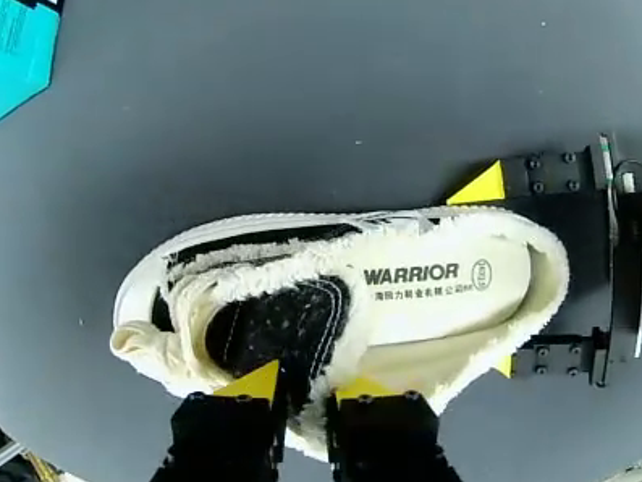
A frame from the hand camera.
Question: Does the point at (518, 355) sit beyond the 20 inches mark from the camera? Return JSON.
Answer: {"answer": false}

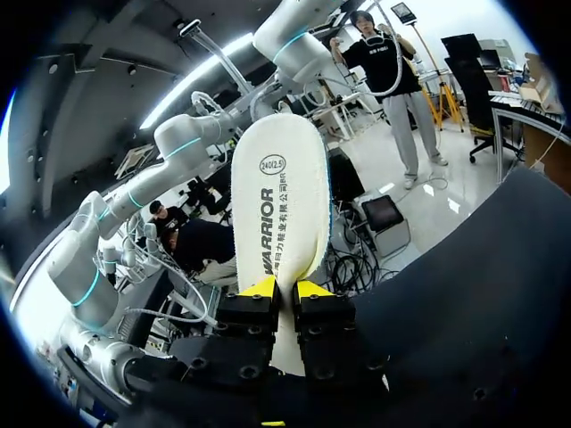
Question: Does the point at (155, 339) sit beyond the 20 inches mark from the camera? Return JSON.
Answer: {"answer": true}

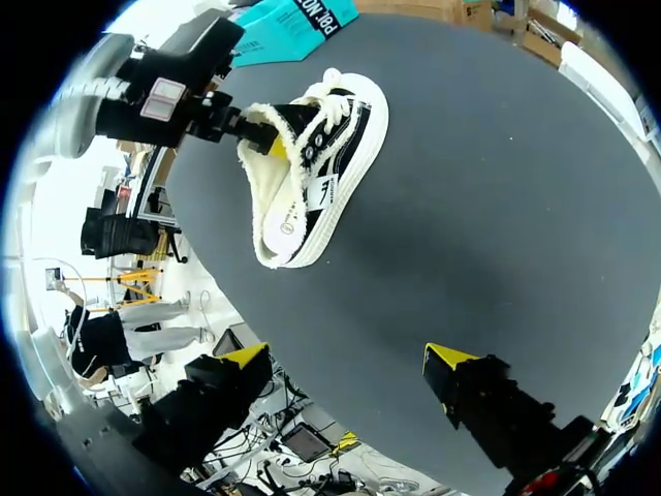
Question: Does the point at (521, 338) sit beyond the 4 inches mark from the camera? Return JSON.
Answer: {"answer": true}

